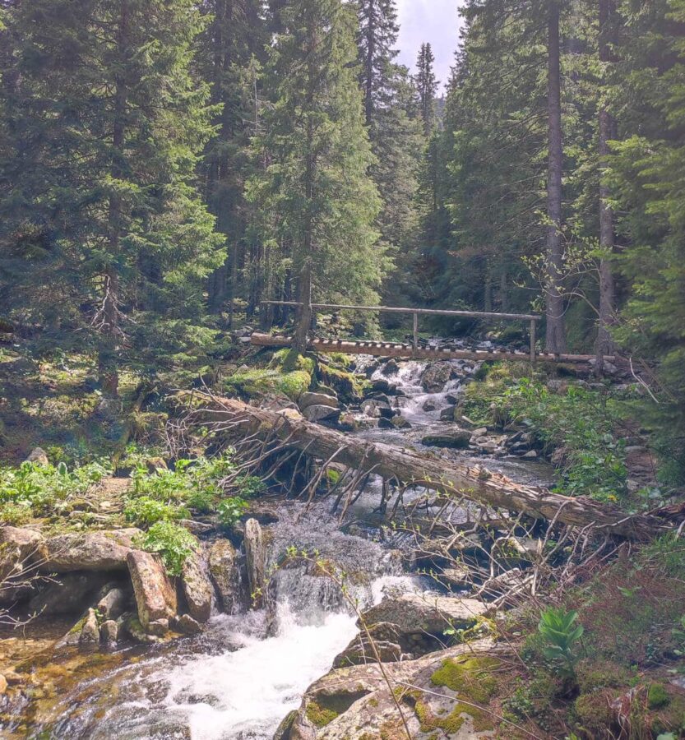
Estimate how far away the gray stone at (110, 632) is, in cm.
671.5
